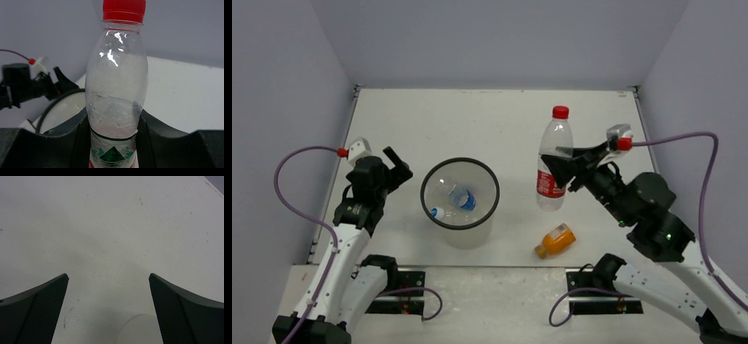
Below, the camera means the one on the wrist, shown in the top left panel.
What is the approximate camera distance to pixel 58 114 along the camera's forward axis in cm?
41.0

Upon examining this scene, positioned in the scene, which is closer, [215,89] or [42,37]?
[215,89]

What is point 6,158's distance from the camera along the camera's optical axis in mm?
34

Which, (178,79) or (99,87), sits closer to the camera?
(99,87)

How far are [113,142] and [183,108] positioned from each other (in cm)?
48.9

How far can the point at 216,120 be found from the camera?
443mm

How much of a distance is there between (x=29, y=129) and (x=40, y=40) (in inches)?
18.14

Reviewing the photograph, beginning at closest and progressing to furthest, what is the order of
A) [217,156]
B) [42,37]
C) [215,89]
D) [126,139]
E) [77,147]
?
[217,156]
[77,147]
[126,139]
[215,89]
[42,37]

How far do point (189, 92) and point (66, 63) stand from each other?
0.695 m

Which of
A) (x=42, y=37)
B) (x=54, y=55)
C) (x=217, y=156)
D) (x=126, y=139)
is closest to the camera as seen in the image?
(x=217, y=156)

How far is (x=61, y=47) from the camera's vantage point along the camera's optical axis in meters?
0.816

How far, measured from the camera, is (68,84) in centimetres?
51.1

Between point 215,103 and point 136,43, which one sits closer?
point 136,43

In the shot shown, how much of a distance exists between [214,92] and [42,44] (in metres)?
0.822

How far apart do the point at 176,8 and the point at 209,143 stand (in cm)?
68.3

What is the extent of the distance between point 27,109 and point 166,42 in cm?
85.0

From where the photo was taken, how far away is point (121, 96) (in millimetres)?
96

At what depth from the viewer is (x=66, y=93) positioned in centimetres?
42.5

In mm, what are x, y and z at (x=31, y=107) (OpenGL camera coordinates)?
(-461, -137, -790)

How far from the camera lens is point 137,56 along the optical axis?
3.73 inches

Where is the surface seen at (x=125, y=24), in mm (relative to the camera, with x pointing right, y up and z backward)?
(9, 39, -92)

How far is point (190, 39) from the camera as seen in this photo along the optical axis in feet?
2.065

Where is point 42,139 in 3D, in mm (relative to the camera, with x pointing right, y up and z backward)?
(-23, -18, -46)
